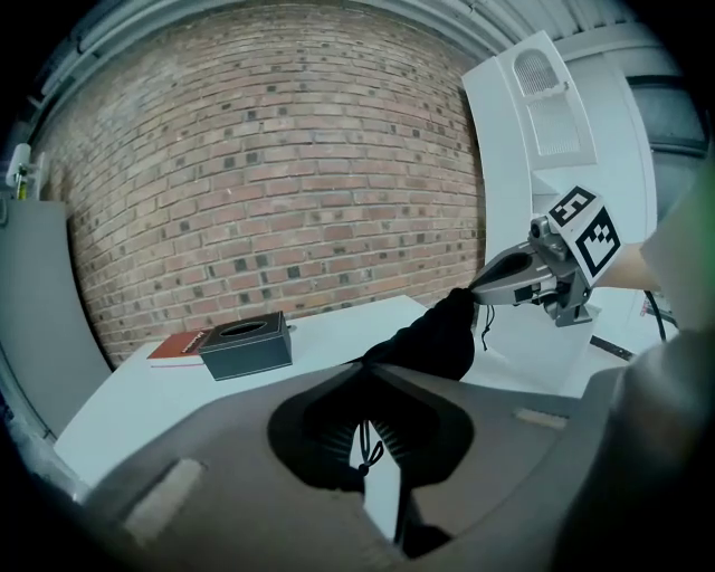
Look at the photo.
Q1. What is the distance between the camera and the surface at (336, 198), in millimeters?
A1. Approximately 547 mm.

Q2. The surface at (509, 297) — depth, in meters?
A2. About 0.156 m from the camera.

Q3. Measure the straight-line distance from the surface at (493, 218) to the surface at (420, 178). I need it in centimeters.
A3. I get 42.7 cm.

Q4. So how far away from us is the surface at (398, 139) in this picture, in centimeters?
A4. The depth is 54.8 cm.

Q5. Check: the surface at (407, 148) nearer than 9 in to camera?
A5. no

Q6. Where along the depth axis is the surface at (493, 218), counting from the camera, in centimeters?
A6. Around 67.7 cm.

